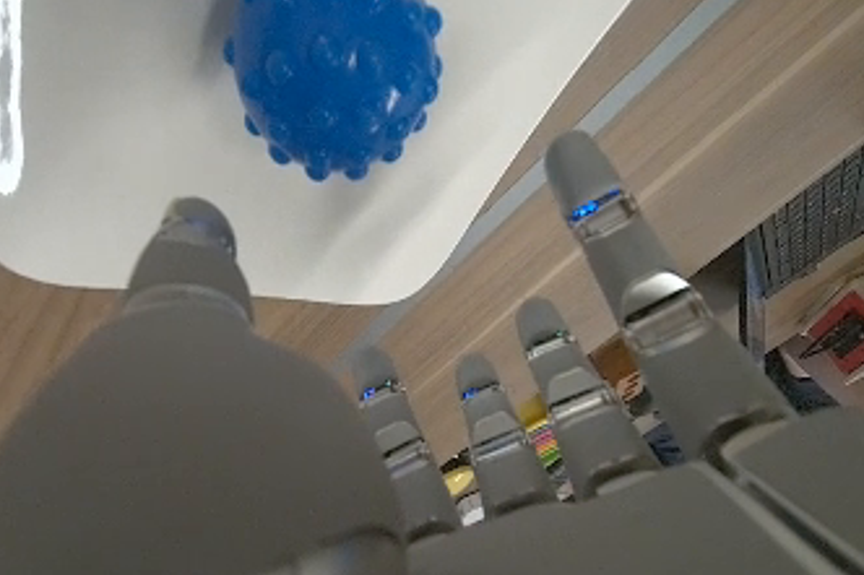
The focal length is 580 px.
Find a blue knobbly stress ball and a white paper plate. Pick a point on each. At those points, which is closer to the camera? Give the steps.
Blue knobbly stress ball: pixel (334, 48), depth ~ 14.2 cm
White paper plate: pixel (81, 97), depth ~ 17.3 cm
Comparison: 14.2 < 17.3
Closer to the camera: blue knobbly stress ball
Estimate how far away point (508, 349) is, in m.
0.47
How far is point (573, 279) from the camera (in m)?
0.42
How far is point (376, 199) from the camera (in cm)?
24.9
